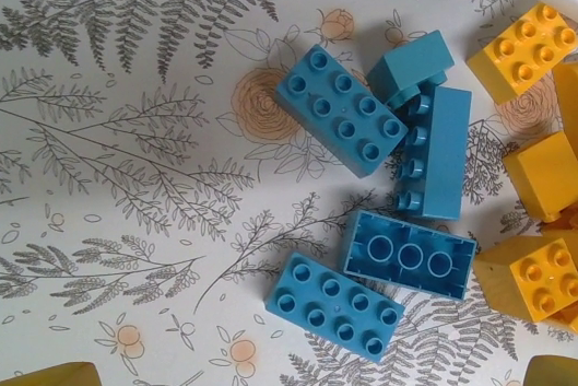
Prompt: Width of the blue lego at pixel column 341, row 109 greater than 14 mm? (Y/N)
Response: Y

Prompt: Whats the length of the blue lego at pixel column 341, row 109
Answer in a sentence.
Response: The true length of the blue lego at pixel column 341, row 109, not its pixel size, is 6.4 cm.

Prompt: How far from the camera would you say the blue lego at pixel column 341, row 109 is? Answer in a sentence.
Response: Along the camera's viewing axis, the blue lego at pixel column 341, row 109 is 21.0 cm out.

